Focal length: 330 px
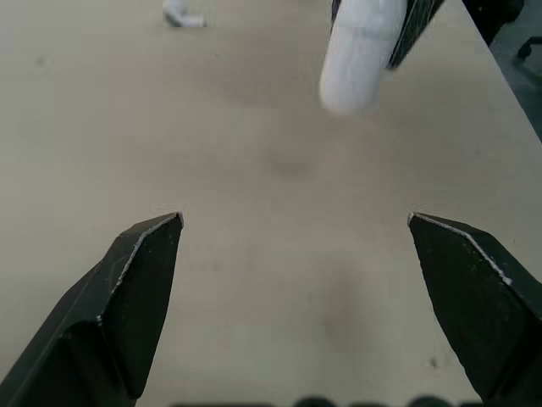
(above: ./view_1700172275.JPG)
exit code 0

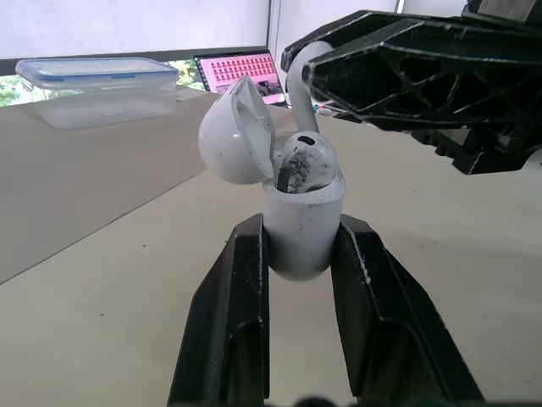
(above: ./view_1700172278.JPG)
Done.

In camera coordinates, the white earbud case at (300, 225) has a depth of 7.6cm.
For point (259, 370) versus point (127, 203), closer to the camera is point (259, 370).
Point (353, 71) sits 7.9cm from the camera.
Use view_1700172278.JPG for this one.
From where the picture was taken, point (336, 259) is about 8.5cm away.
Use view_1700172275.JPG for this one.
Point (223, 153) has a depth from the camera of 15.5cm.
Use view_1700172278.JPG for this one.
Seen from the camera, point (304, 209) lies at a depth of 7.4cm.
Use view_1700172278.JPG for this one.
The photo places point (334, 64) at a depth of 7.8cm.
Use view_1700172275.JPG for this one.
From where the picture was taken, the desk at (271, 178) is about 15.0cm away.
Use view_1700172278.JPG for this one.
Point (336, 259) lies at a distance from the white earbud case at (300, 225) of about 1.6cm.
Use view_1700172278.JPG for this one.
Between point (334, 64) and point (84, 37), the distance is 87.7cm.
